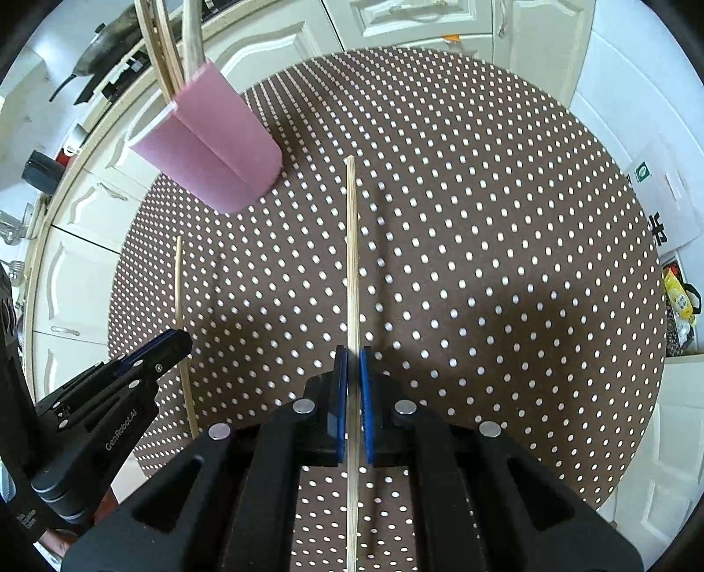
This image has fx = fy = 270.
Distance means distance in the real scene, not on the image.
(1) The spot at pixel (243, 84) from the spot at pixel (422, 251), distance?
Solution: 0.631 m
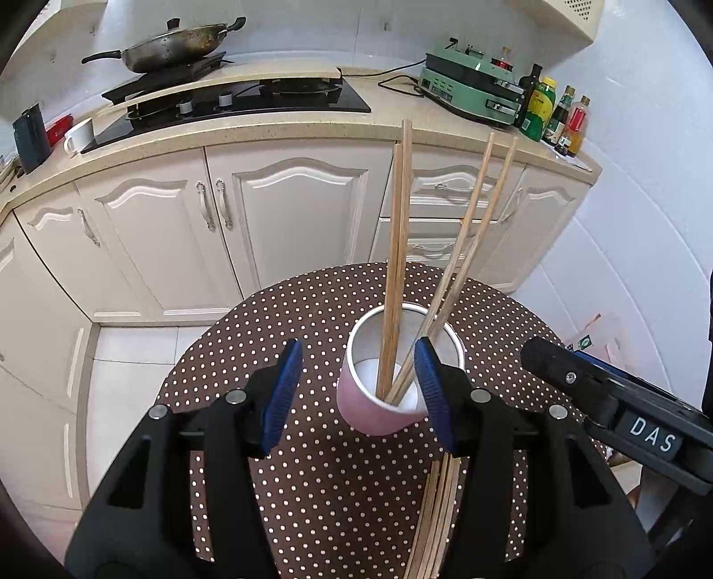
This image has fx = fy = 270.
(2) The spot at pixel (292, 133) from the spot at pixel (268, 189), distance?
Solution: 0.147 m
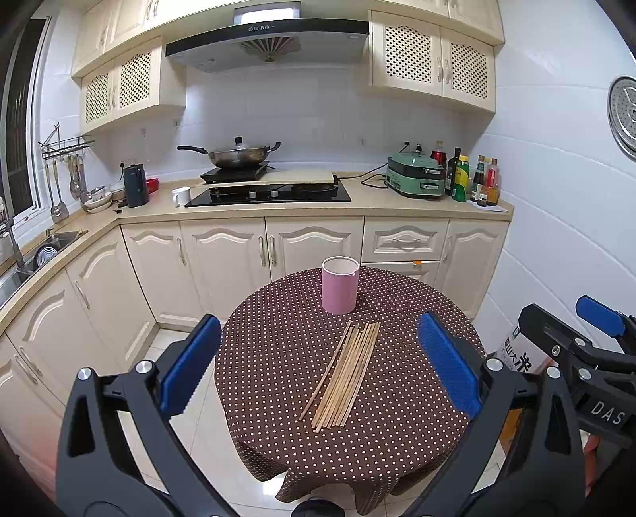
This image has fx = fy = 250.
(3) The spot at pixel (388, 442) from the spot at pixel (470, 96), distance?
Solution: 1.455 m
